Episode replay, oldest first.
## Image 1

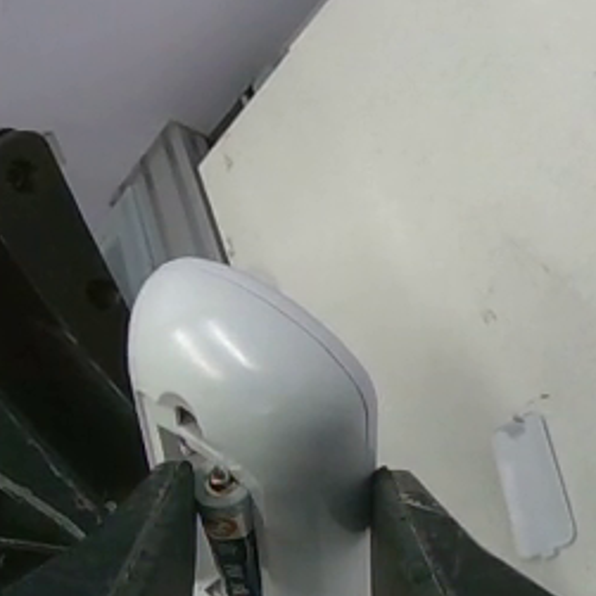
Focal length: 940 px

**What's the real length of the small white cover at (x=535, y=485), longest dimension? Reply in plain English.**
End to end, the small white cover at (x=535, y=485) spans about 6.2 cm.

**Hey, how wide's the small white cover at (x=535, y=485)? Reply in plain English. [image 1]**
For the small white cover at (x=535, y=485), the width is 2.6 cm.

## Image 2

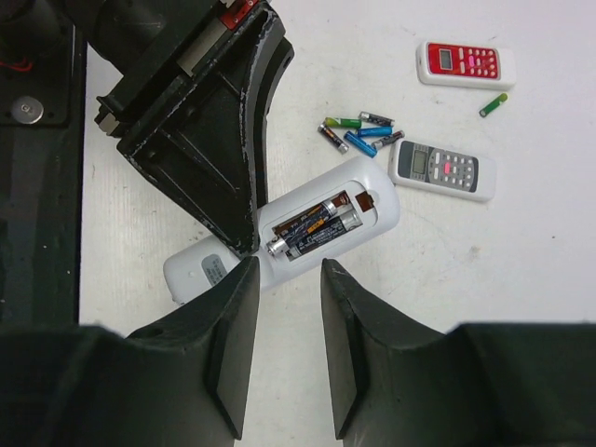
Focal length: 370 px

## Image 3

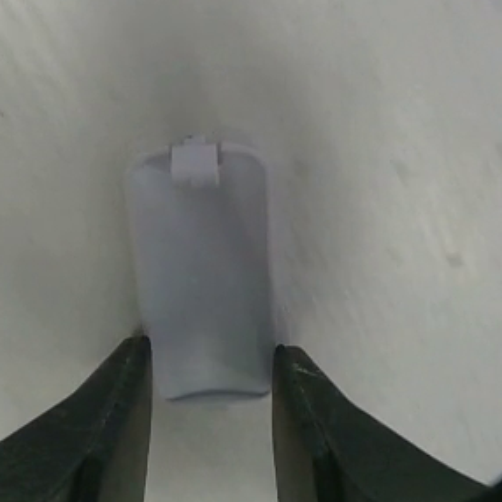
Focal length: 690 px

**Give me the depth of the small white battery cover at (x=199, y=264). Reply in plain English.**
The camera is separated from the small white battery cover at (x=199, y=264) by 13.9 cm.

